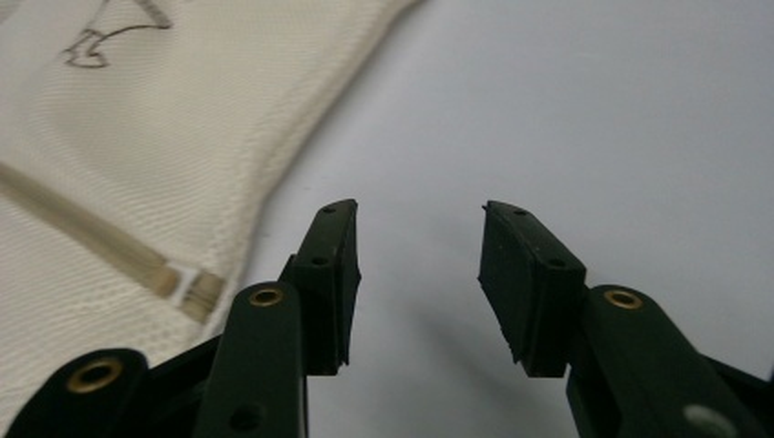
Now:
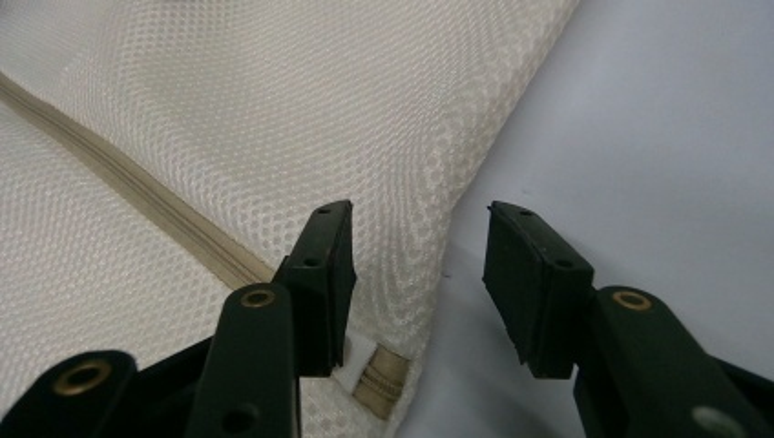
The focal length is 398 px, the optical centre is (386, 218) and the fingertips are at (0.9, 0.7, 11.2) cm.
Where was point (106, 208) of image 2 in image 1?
[6, 216]
